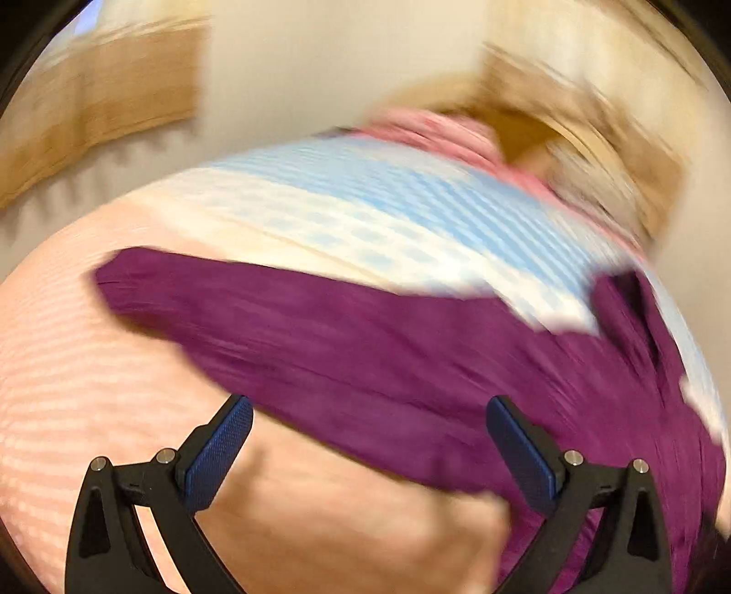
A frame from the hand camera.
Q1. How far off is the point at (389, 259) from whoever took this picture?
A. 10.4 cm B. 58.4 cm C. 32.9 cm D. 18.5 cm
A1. C

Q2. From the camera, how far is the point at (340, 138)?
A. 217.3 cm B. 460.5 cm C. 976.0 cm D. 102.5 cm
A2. D

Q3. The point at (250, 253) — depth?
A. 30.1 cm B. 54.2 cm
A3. A

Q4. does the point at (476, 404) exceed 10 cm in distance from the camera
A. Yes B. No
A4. A

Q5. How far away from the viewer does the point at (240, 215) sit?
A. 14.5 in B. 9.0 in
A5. A

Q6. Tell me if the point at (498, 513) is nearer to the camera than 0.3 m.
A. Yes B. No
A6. A

